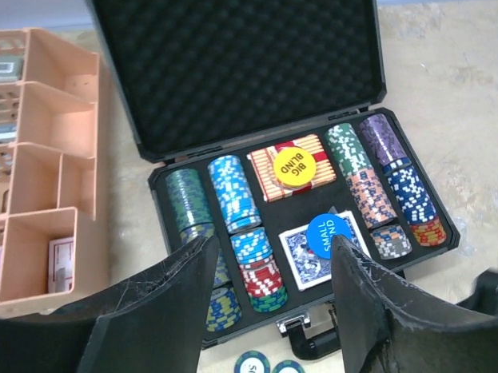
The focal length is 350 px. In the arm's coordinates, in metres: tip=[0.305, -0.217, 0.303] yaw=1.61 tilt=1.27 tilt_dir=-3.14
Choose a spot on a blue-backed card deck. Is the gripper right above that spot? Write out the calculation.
Blue-backed card deck: pixel (309, 267)
Spot straight below the gripper: (255, 301)
Offset right in the image: about 0.056 m
Offset up in the image: about 0.036 m
Image right, in the arm's axes = (cos(yaw), sin(yaw)) = (cos(1.61), sin(1.61)) = (-0.039, 0.999)
Image up, in the arm's axes = (-sin(yaw), cos(yaw)) = (-0.999, -0.039)
Move = offset right * image right + offset up * image up = 0.056 * (-0.039, 0.999) + 0.036 * (-0.999, -0.039) = (-0.038, 0.055) m
New position = tip + move = (0.305, -0.217) + (-0.038, 0.055) = (0.267, -0.162) m
Length of the move = sqrt((-0.038)^2 + 0.055^2) = 0.067 m
Lined up (within 0.02 m)? 0.067 >= 0.02, so no
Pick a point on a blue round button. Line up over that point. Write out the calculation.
Blue round button: pixel (328, 225)
Spot straight below the gripper: (255, 301)
Offset right in the image: about 0.075 m
Offset up in the image: about 0.078 m
Image right, in the arm's axes = (cos(yaw), sin(yaw)) = (cos(1.61), sin(1.61)) = (-0.039, 0.999)
Image up, in the arm's axes = (-sin(yaw), cos(yaw)) = (-0.999, -0.039)
Move = offset right * image right + offset up * image up = 0.075 * (-0.039, 0.999) + 0.078 * (-0.999, -0.039) = (-0.081, 0.072) m
New position = tip + move = (0.305, -0.217) + (-0.081, 0.072) = (0.224, -0.145) m
Length of the move = sqrt((-0.081)^2 + 0.072^2) = 0.108 m
Lined up already (within 0.02 m)? 0.108 >= 0.02, so no
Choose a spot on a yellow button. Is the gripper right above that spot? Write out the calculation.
Yellow button: pixel (293, 161)
Spot straight below the gripper: (255, 301)
Offset right in the image: about 0.036 m
Offset up in the image: about 0.154 m
Image right, in the arm's axes = (cos(yaw), sin(yaw)) = (cos(1.61), sin(1.61)) = (-0.039, 0.999)
Image up, in the arm's axes = (-sin(yaw), cos(yaw)) = (-0.999, -0.039)
Move = offset right * image right + offset up * image up = 0.036 * (-0.039, 0.999) + 0.154 * (-0.999, -0.039) = (-0.155, 0.030) m
New position = tip + move = (0.305, -0.217) + (-0.155, 0.030) = (0.150, -0.187) m
Length of the move = sqrt((-0.155)^2 + 0.030^2) = 0.158 m
Lined up (within 0.02 m)? 0.158 >= 0.02, so no
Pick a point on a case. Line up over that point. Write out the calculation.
Case: pixel (246, 65)
Spot straight below the gripper: (255, 301)
Offset right in the image: about -0.026 m
Offset up in the image: about 0.273 m
Image right, in the arm's axes = (cos(yaw), sin(yaw)) = (cos(1.61), sin(1.61)) = (-0.039, 0.999)
Image up, in the arm's axes = (-sin(yaw), cos(yaw)) = (-0.999, -0.039)
Move = offset right * image right + offset up * image up = -0.026 * (-0.039, 0.999) + 0.273 * (-0.999, -0.039) = (-0.272, -0.037) m
New position = tip + move = (0.305, -0.217) + (-0.272, -0.037) = (0.033, -0.254) m
Length of the move = sqrt((-0.272)^2 + (-0.037)^2) = 0.275 m
Lined up already (within 0.02 m)? 0.275 >= 0.02, so no
